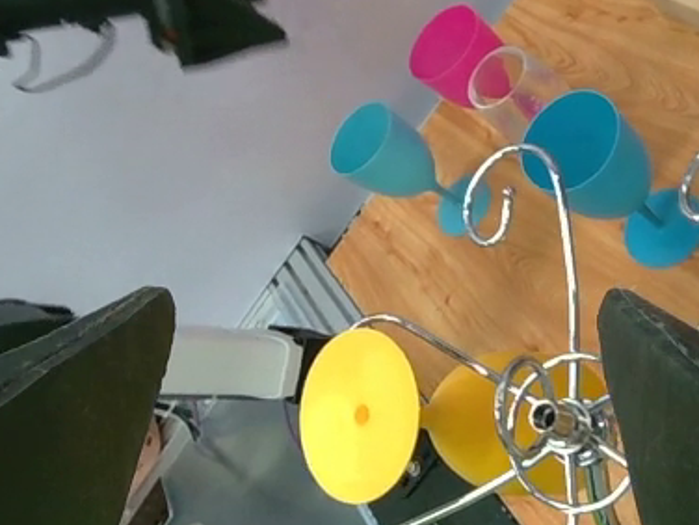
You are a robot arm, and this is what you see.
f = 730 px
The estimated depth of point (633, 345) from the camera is 127 mm.
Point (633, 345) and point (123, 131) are 792 mm apart.
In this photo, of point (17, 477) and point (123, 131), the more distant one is point (123, 131).
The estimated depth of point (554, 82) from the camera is 572 mm.
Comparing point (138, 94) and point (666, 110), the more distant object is point (138, 94).
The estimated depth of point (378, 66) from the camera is 920 mm.
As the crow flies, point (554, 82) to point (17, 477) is 547 mm.
